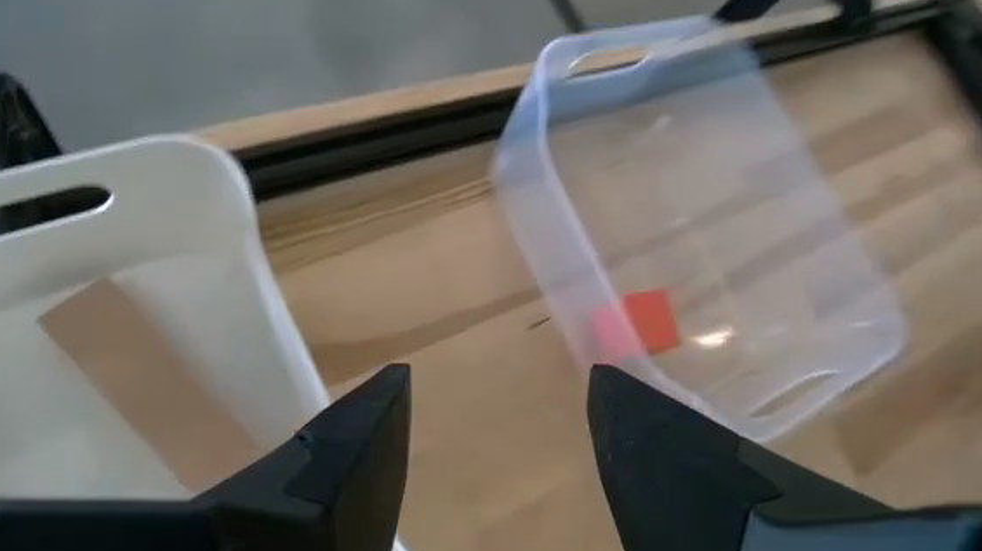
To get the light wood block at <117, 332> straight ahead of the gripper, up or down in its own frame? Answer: down
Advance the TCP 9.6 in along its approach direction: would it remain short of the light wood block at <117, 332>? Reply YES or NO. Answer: NO
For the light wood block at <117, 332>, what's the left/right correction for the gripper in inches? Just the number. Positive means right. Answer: -5.9
